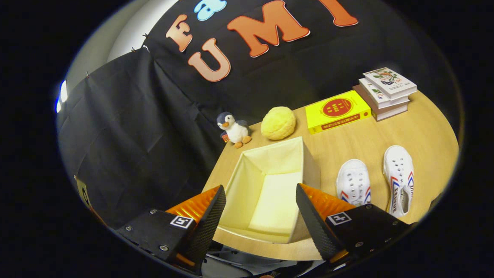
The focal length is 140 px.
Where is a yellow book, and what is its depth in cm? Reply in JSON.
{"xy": [344, 108], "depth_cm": 48.1}
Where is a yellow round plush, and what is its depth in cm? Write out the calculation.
Location: (279, 119)
Opposite edges: (261, 123), (295, 123)
Span in pixels = 295 − 261 = 34 px
True span ≈ 14.6 cm
Depth = focal length × true span ÷ span in pixels = 140 × 14.6 ÷ 34 = 60.1 cm
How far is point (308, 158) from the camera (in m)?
0.306
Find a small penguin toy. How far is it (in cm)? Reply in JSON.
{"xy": [235, 128], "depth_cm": 73.6}
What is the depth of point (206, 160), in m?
1.083
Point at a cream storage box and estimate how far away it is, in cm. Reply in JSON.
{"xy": [275, 166], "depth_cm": 41.9}
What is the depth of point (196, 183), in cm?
96.4
